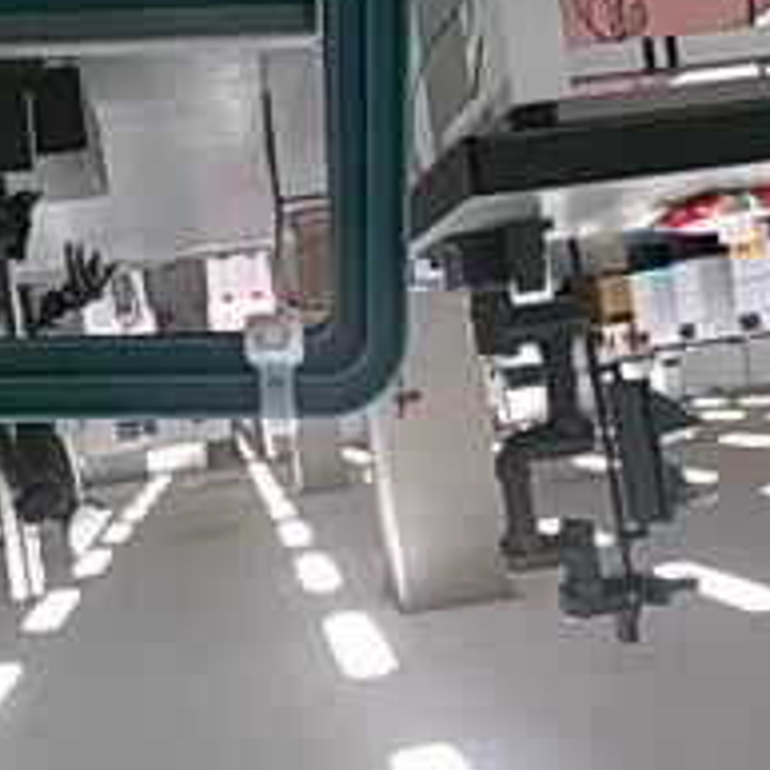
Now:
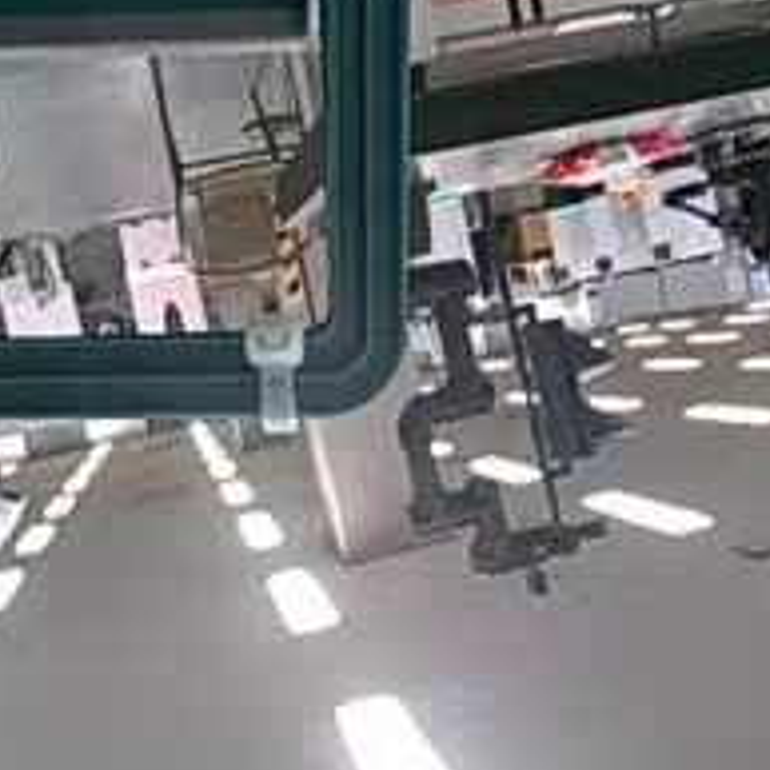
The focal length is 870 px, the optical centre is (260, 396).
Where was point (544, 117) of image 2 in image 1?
[675, 159]
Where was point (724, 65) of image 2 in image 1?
out of view
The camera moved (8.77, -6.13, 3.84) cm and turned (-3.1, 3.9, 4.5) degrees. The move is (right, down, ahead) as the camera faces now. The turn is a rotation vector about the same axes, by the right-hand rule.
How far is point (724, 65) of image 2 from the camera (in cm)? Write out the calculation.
In image 1: out of view, so can't triangulate
Depth by eye ≈ 137.2 cm
